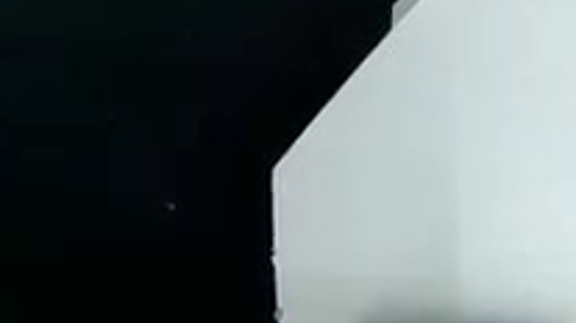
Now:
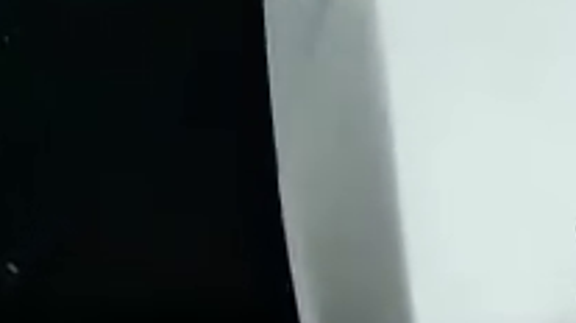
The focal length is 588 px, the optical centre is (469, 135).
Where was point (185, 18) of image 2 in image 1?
[321, 31]
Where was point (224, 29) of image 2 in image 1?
[352, 42]
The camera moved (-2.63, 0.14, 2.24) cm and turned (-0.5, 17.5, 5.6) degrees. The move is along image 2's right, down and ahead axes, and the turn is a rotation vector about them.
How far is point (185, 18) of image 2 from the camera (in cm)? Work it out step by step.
Match in image 1: (321, 31)
Lens distortion: too large to triangulate
Depth by eye: about 10.4 cm
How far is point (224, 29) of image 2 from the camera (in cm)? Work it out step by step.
Match in image 1: (352, 42)
Lens distortion: too large to triangulate
Depth by eye: about 10.9 cm
